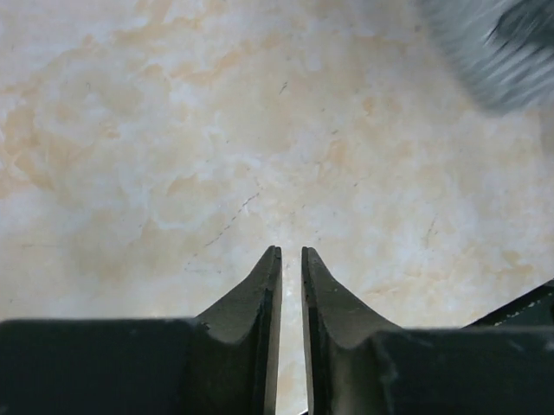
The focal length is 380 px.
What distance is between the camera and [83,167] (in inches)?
8.36

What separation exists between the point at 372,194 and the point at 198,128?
0.140 meters

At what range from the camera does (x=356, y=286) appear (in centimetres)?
28.4

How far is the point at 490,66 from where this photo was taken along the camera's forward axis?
0.626 feet

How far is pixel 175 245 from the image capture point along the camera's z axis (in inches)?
9.13

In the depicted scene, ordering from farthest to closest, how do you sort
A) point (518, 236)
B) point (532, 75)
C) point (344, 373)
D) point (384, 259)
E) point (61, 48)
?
point (518, 236) → point (384, 259) → point (61, 48) → point (532, 75) → point (344, 373)

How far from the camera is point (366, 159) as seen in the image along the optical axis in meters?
0.287

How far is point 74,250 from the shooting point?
21.1cm

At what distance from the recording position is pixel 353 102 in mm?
282

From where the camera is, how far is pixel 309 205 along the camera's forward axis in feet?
0.879

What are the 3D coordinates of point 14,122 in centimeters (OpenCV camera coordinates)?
(-13.8, -4.5, 20.0)

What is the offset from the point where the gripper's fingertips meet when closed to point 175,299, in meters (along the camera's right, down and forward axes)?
(-0.068, 0.037, 0.083)

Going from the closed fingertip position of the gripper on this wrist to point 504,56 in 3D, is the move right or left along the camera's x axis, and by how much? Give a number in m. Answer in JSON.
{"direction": "right", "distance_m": 0.111}

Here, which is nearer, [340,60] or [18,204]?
[18,204]

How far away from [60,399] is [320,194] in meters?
0.246

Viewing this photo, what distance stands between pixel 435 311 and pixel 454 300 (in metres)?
0.024

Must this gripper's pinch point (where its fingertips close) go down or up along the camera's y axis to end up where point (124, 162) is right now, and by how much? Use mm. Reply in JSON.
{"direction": "up", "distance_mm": 45}

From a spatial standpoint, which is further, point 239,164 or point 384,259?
point 384,259

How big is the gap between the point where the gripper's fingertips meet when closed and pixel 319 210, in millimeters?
126

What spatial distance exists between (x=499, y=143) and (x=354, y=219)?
17.9 centimetres

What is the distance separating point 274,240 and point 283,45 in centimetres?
13.6

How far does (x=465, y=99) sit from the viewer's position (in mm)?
329

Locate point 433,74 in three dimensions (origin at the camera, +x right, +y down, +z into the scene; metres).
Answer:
(0.134, -0.114, 0.314)

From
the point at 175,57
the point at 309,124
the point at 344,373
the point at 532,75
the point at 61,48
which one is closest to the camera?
the point at 344,373

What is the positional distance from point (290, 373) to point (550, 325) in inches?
11.79

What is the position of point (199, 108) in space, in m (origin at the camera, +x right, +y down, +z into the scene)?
(-0.049, -0.062, 0.237)

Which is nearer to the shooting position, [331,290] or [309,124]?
[331,290]
